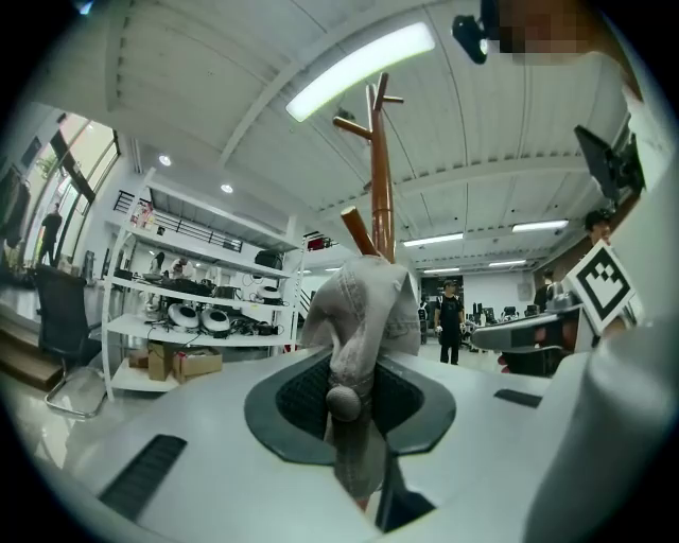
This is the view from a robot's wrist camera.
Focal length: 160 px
<question>Quick one: depth of the spot at 278,316? Answer in a sentence.</question>
<answer>That's 2.19 metres.</answer>
<question>Need to know the nearer one: the spot at 221,314 or the spot at 432,301. Answer in a sentence.</question>
<answer>The spot at 221,314 is in front.</answer>
<question>The spot at 404,132 is how far from the camera? Answer in a sentence.</question>
<answer>The camera is 1.32 metres from the spot at 404,132.</answer>
